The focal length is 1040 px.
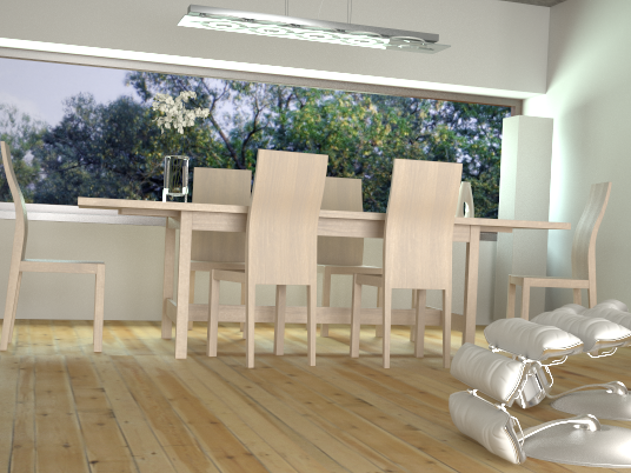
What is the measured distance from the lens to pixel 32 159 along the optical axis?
736 cm

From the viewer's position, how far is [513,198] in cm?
741

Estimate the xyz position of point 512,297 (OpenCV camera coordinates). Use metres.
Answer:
(1.20, 0.37, 6.27)

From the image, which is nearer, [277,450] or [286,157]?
[277,450]

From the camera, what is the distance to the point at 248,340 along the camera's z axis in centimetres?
490

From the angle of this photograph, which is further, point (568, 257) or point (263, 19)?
point (568, 257)

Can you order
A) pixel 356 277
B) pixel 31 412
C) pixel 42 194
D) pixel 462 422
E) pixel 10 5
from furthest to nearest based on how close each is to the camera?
pixel 42 194
pixel 10 5
pixel 356 277
pixel 31 412
pixel 462 422

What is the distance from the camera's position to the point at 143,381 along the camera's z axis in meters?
4.36

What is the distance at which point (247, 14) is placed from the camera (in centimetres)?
569

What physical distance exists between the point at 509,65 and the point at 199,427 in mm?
5152

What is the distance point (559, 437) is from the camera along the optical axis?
123 inches

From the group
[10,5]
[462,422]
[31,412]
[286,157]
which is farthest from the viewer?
[10,5]

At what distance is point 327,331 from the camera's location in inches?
256

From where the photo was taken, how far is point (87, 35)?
7.02 meters

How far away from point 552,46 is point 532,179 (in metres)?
1.14

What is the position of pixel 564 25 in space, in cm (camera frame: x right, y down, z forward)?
(185, -157, 766)

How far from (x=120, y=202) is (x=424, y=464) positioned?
251 cm

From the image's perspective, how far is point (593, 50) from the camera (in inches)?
284

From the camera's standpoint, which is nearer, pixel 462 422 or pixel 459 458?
pixel 459 458

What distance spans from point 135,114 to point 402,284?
316 cm

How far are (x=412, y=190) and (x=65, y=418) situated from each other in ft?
7.15

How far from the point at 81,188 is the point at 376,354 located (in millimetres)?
2842

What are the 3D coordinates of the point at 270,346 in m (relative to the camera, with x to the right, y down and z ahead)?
(-0.25, 0.61, 5.83)
